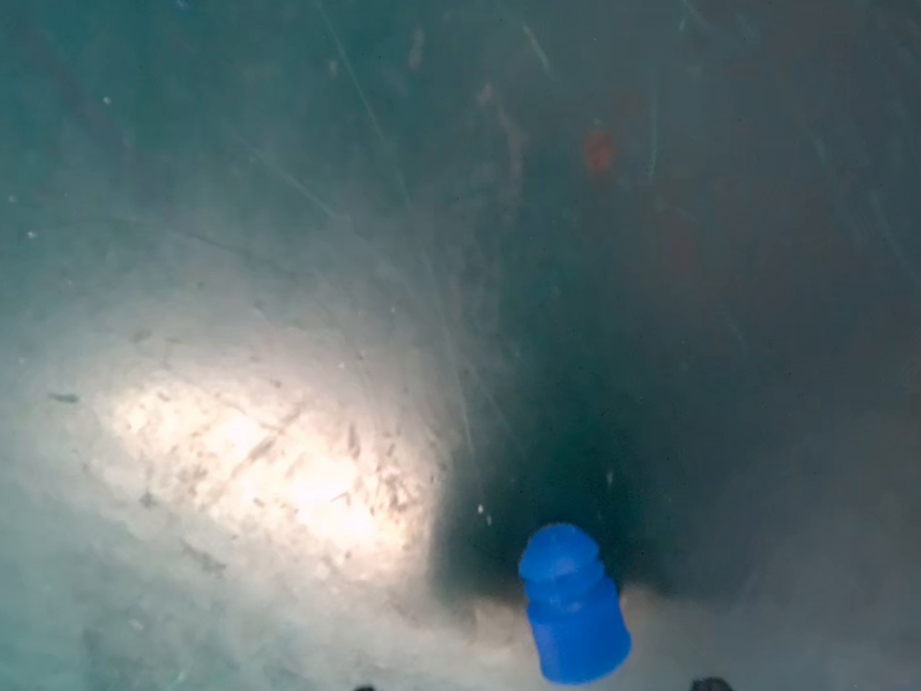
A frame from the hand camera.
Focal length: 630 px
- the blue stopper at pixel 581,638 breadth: 1.6 centimeters.
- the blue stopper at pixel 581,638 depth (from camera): 10.2 centimeters.
